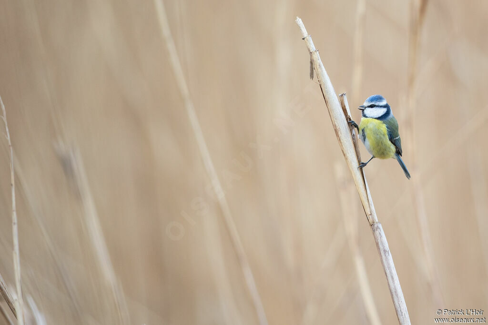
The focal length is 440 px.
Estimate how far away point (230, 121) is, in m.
0.683
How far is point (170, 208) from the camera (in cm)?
72.6
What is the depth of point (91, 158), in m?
0.699
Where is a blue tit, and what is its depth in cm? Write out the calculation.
Pixel: (380, 131)
Edge pixels: (368, 98), (409, 179)
Span in the image = √((409 − 368)² + (179 − 98)²) = 91 px
True span ≈ 11.0 cm
Depth = focal length × true span / span in the image = 440 × 11.0 / 91 = 53.2 cm
